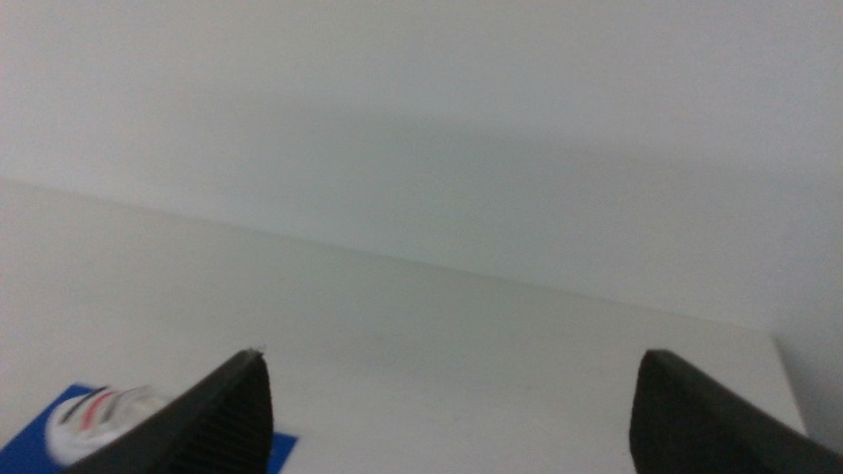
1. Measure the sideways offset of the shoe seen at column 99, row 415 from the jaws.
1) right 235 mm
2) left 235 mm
2
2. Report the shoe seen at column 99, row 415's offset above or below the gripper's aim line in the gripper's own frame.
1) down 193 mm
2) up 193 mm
1
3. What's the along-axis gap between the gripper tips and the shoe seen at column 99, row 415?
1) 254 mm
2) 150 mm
1
